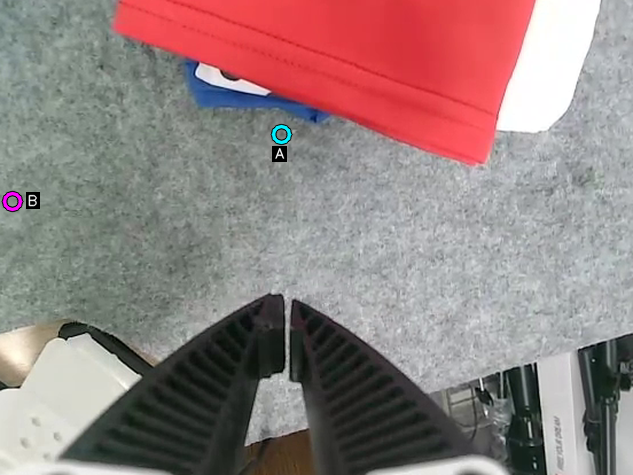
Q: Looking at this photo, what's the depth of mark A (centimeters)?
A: 23.5 centimeters
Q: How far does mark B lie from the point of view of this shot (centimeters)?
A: 22.2 centimeters
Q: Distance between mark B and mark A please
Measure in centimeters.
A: 11.8 centimeters
